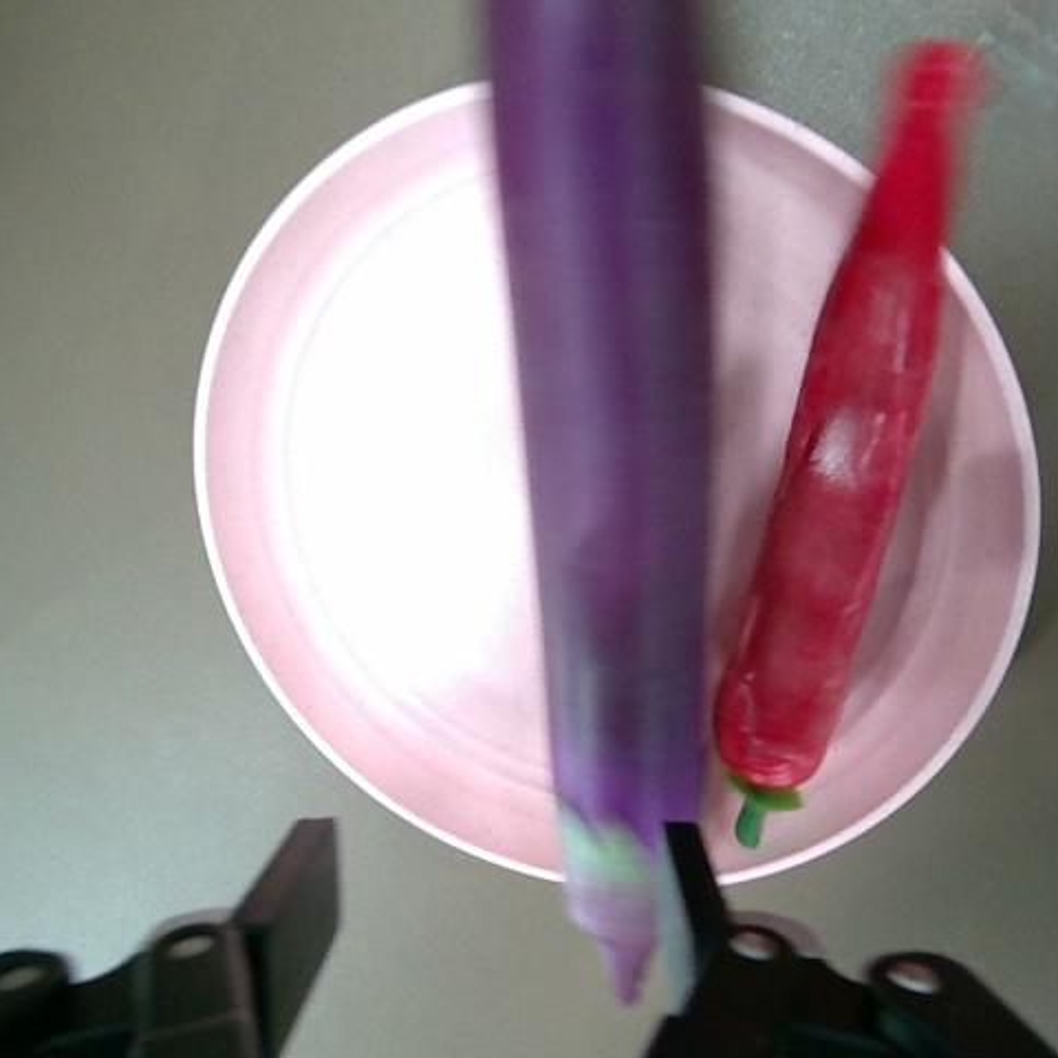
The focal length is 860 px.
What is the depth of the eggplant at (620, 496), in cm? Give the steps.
Real size ≈ 3.5 cm
Endpoints: (530, 503), (708, 490)
Apparent size = √((708 - 530)² + (503 - 490)²) = 178 px
Distance = focal length × real size / apparent size = 860 × 3.5 / 178 = 16.9 cm
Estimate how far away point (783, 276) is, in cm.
18.0
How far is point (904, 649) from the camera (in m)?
0.196
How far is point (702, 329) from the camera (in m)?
0.160
